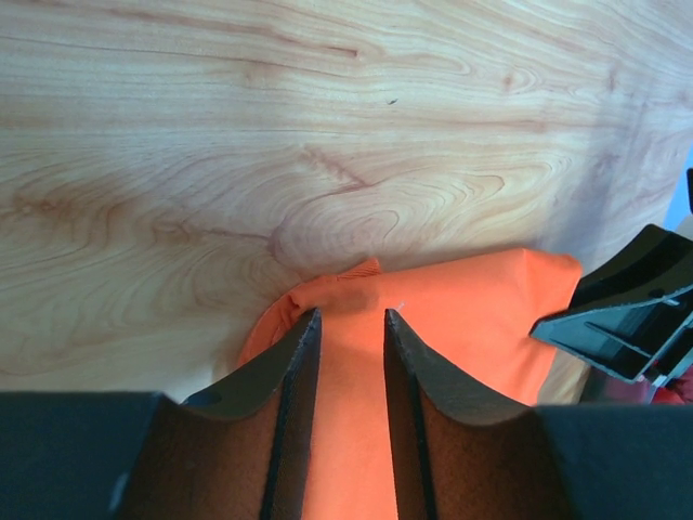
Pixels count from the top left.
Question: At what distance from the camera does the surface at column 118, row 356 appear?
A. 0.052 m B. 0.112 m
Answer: B

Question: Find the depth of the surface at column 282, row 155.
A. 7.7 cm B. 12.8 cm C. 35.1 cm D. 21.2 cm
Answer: B

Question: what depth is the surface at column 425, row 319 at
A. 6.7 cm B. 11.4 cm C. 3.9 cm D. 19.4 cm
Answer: D

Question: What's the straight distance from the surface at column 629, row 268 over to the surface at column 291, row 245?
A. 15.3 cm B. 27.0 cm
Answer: B

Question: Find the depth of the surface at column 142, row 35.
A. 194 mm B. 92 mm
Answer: B

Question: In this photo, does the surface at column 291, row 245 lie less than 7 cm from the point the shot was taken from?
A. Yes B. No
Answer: B

